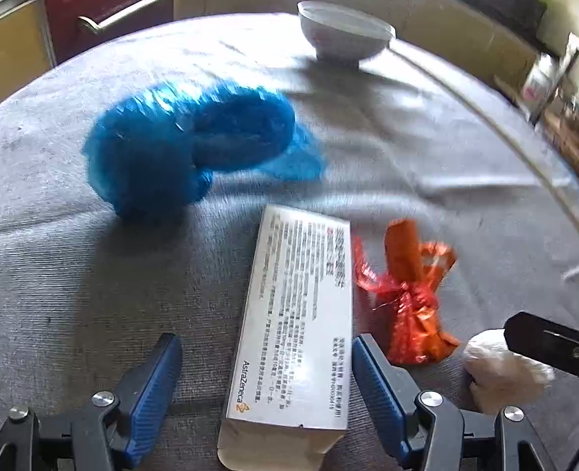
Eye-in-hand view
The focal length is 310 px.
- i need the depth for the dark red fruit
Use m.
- Dark red fruit not visible
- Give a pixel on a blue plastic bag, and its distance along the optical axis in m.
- x=186, y=149, 0.124m
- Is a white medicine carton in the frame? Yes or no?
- Yes
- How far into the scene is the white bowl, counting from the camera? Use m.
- 0.270m
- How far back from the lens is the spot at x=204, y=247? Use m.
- 0.152m
